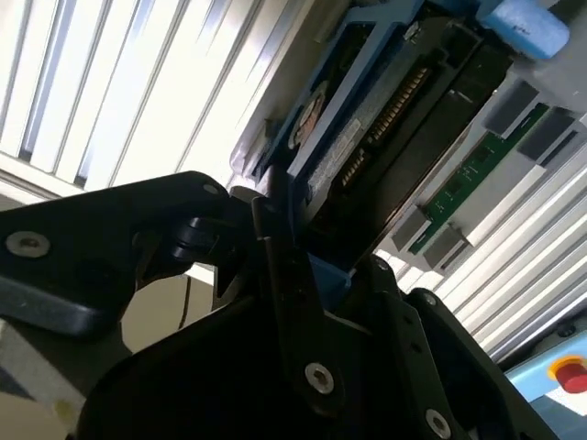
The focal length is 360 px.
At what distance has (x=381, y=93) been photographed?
11.3 centimetres

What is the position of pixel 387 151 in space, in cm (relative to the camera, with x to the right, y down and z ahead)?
(2.8, -2.0, 10.9)

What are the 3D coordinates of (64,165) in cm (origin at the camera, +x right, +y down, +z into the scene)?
(-17.2, -4.1, 27.1)

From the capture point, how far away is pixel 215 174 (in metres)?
0.279

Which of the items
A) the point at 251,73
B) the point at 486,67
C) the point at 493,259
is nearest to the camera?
the point at 486,67

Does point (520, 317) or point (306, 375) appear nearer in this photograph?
point (306, 375)

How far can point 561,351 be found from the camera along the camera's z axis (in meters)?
0.355

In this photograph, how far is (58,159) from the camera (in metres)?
0.269

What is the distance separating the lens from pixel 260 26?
0.753ft

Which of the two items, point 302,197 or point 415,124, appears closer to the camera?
point 415,124

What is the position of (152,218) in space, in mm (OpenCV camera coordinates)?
(-34, 0, 88)

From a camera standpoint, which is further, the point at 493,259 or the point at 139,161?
the point at 493,259

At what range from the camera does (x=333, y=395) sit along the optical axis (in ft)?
0.206

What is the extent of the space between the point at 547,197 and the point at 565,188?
1.5 cm

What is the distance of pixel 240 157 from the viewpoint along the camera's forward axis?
268 mm

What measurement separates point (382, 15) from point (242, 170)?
0.513 feet

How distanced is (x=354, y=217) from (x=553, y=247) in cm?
30.7

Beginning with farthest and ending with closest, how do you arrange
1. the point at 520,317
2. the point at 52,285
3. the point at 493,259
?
the point at 520,317, the point at 493,259, the point at 52,285

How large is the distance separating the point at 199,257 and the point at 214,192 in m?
0.019

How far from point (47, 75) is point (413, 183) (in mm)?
255

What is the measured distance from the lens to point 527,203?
0.304m

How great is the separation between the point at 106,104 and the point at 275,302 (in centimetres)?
23.6

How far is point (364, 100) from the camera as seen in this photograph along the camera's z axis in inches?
4.83
